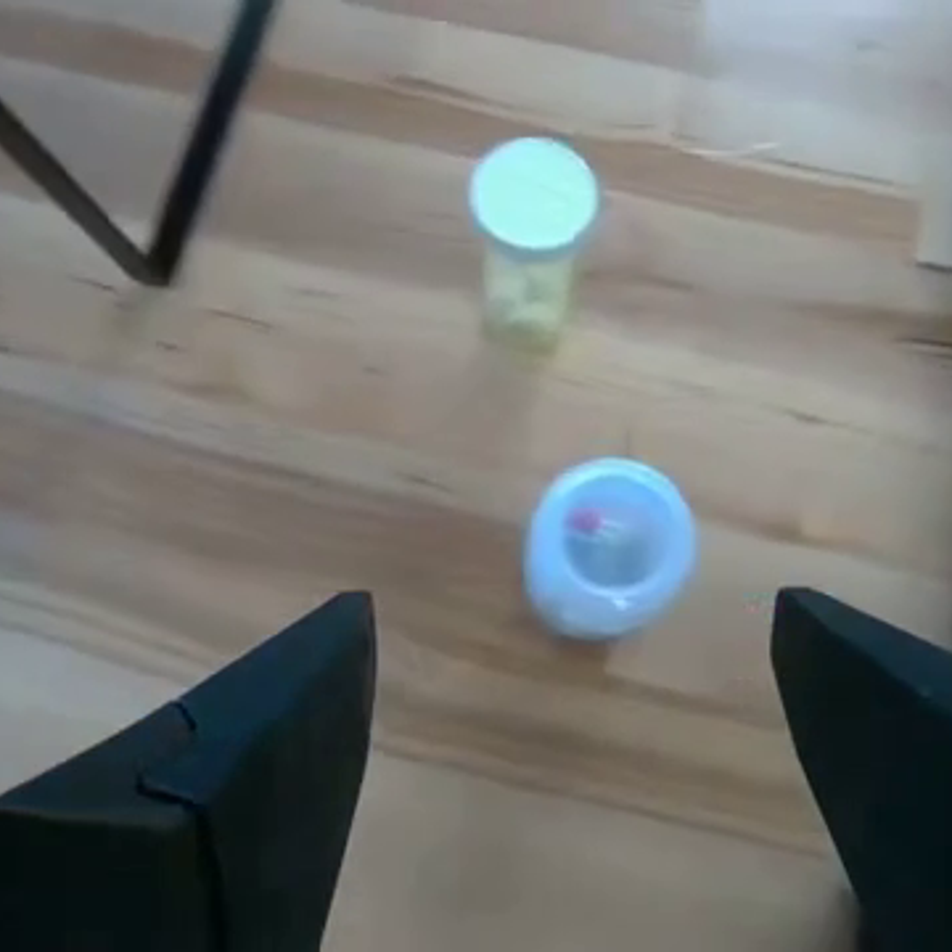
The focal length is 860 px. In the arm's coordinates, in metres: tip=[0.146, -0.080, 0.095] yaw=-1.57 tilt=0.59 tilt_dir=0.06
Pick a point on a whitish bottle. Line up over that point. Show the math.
Whitish bottle: at (609, 551)
Where the gripper would land: (567, 652)
Offset right in the picture ≈ 0.006 m
Offset up in the picture ≈ 0.017 m
Picture right, in the arm's axes = (cos(yaw), sin(yaw)) = (cos(-1.57), sin(-1.57)) = (0.001, -1.000)
Picture up, in the arm's axes = (-sin(yaw), cos(yaw)) = (1.000, 0.001)
Move = offset right · picture right + offset up · picture up = 0.006 · (0.001, -1.000) + 0.017 · (1.000, 0.001) = (0.017, -0.006) m
Target = tip + move = (0.146, -0.080) + (0.017, -0.006) = (0.163, -0.086) m
Distance to move = √(0.017² + (-0.006)²) = 0.018 m
Lined up already (within 0.02 m)? 0.018 < 0.02, so yes
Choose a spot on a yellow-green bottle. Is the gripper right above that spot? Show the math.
Yellow-green bottle: at (532, 239)
Where the gripper would land: (567, 652)
Offset right in the picture ≈ -0.008 m
Offset up in the picture ≈ 0.083 m
Picture right, in the arm's axes = (cos(yaw), sin(yaw)) = (cos(-1.57), sin(-1.57)) = (0.001, -1.000)
Picture up, in the arm's axes = (-sin(yaw), cos(yaw)) = (1.000, 0.001)
Move = offset right · picture right + offset up · picture up = -0.008 · (0.001, -1.000) + 0.083 · (1.000, 0.001) = (0.083, 0.008) m
Target = tip + move = (0.146, -0.080) + (0.083, 0.008) = (0.229, -0.072) m
Distance to move = √(0.083² + 0.008²) = 0.083 m
Lined up (within 0.02 m)? 0.083 ≥ 0.02, so no
